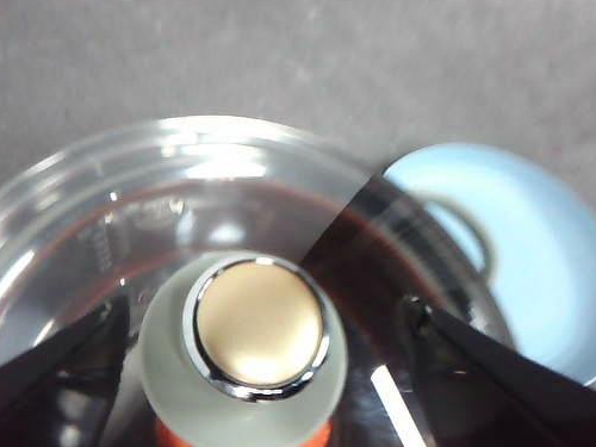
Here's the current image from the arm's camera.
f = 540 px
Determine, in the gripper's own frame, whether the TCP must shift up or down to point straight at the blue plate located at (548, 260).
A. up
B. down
B. down
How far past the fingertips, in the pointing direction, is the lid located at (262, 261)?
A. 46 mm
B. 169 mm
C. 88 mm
A. 46 mm
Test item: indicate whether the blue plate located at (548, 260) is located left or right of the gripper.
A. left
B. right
B. right
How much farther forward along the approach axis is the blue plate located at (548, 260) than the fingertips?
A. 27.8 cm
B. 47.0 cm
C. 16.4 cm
A. 27.8 cm
